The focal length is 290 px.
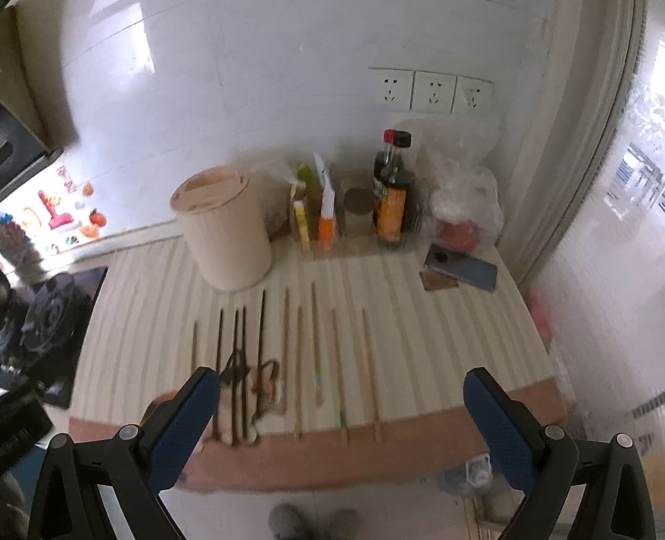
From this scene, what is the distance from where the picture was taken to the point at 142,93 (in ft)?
1.204

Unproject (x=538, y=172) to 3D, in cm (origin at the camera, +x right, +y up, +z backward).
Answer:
(39.2, 19.5, -43.5)

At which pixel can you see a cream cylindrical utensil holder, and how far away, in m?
(223,232), 0.419 m

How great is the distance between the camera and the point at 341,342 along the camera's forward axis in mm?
454

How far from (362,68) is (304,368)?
19.80 inches

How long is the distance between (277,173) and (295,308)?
0.784 feet

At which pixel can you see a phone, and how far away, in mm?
(462, 266), 537 mm

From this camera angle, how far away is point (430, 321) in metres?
0.469

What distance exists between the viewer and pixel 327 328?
47.1 cm

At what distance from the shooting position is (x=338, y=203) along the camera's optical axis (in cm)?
52.0

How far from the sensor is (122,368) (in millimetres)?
424

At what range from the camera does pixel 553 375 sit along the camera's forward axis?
1.253ft

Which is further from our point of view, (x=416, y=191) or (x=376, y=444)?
(x=416, y=191)

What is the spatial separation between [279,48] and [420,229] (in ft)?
1.365

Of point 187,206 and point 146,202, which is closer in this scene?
point 187,206

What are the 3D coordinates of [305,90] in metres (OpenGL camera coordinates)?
(-0.050, 0.309, -0.432)

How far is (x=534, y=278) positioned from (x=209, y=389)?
28.44 inches

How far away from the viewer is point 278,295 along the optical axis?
51.5cm

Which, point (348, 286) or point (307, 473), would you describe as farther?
point (348, 286)

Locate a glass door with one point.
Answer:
[636, 248]
